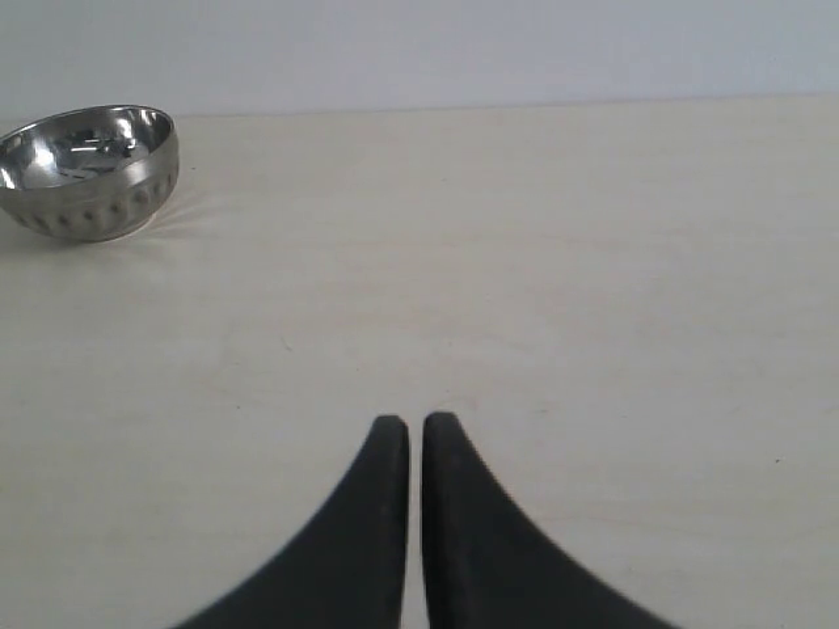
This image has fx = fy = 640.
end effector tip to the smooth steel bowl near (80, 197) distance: 388mm.
